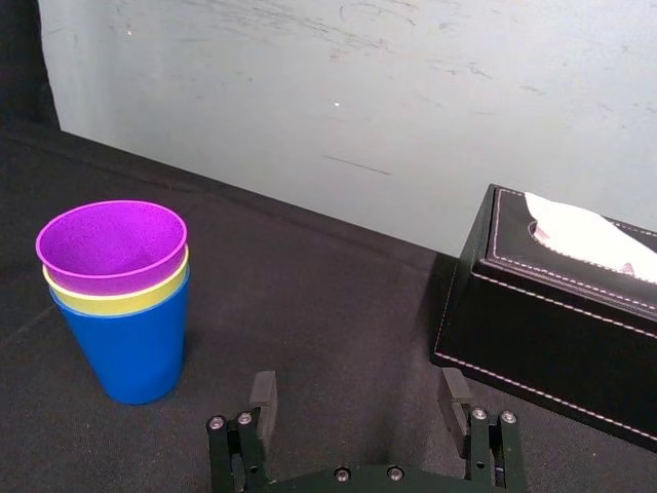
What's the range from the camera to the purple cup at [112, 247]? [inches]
That's 8.5 in.
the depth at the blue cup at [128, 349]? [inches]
7.7 in.
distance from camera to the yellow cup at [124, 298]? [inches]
That's 7.0 in.
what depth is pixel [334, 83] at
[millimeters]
The camera is 618 mm from pixel [334, 83].
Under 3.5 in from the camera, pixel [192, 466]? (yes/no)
no
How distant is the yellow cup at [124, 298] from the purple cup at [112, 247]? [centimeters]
5.3 cm
